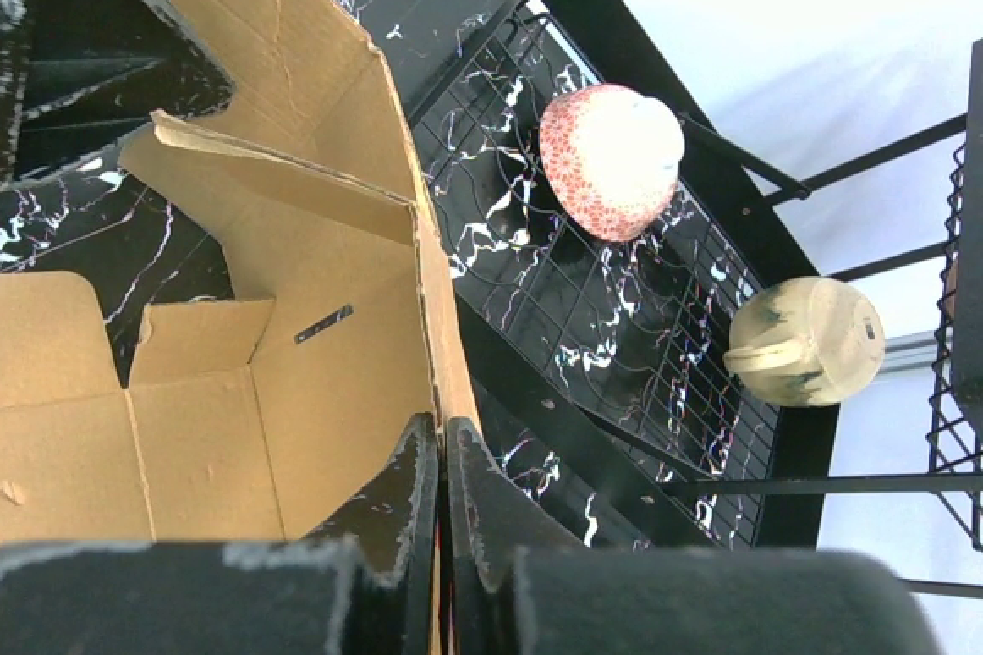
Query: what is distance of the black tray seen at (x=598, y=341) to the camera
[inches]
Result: approx. 19.2 in
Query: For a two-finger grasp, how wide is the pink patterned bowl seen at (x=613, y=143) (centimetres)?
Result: approx. 9.0 cm
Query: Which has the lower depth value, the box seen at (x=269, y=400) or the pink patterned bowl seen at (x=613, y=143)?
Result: the box
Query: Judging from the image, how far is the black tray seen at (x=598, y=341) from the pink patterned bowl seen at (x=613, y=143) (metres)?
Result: approx. 0.140 m
